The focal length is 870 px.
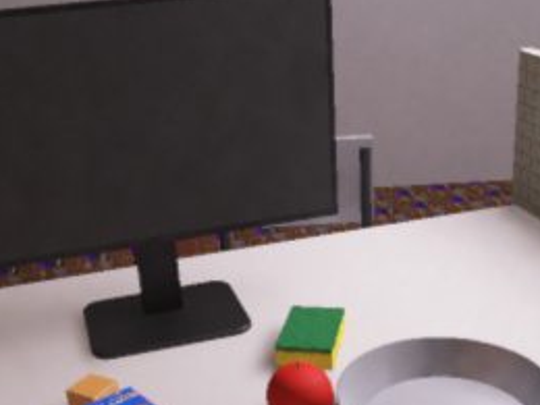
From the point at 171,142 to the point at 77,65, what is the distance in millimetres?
153

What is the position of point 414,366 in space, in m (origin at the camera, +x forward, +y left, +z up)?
(1.031, -0.173, -0.197)

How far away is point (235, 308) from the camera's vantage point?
121.9 cm

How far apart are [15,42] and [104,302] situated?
0.406 meters

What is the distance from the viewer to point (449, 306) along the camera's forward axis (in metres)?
1.208

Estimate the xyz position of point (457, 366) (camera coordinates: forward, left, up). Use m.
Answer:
(1.027, -0.224, -0.196)

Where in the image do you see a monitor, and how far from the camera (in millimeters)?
(129, 138), 1119 millimeters

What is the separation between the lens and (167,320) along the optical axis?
1.196 metres

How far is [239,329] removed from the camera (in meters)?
1.162

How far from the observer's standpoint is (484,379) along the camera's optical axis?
1011mm

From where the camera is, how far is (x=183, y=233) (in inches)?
46.53

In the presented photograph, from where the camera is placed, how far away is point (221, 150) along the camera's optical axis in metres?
1.159

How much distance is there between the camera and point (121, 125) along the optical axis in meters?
1.111
